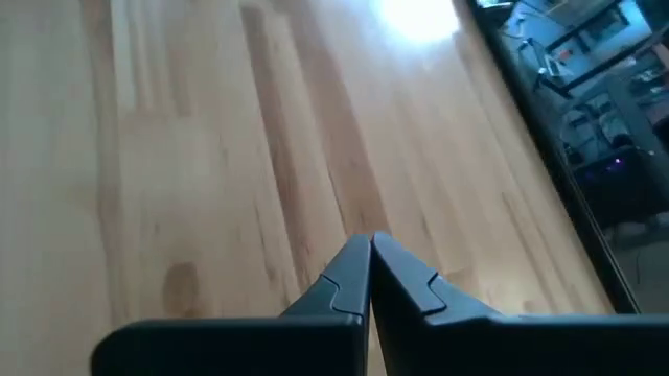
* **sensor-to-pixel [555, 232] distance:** 16.1 inches.
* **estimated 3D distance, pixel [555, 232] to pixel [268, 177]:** 14.3 inches.
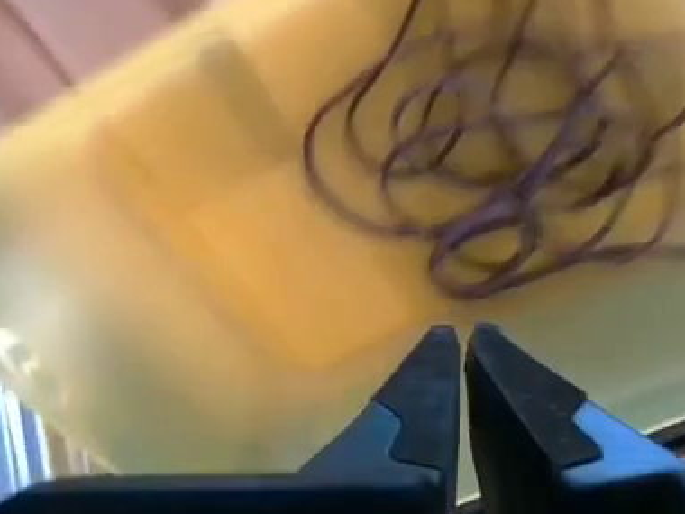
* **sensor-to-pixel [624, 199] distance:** 6.6 inches.
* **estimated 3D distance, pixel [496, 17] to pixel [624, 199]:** 2.6 inches.
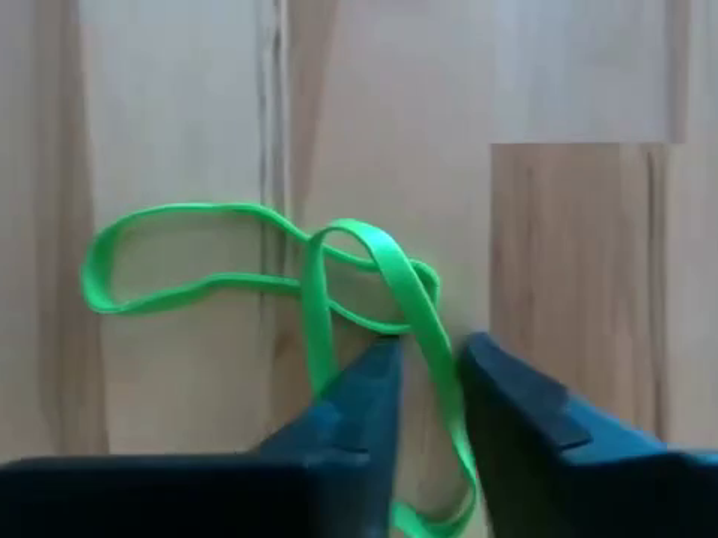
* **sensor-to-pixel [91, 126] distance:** 4.2 inches.
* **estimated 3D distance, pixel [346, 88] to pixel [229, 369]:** 2.6 inches.
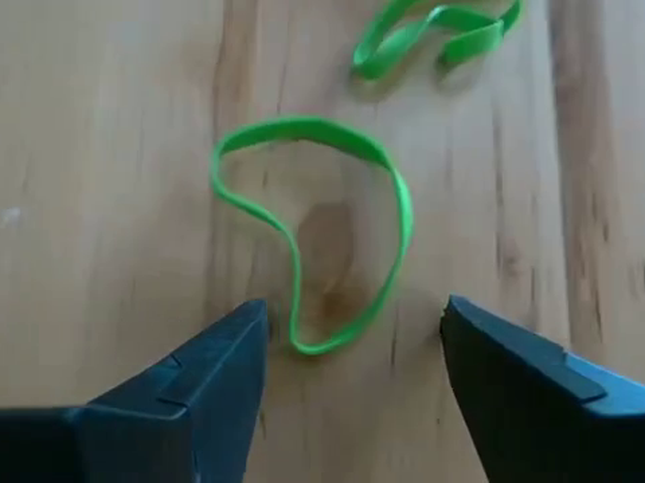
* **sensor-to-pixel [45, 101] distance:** 4.8 inches.
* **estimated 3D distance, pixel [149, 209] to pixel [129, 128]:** 1.0 inches.
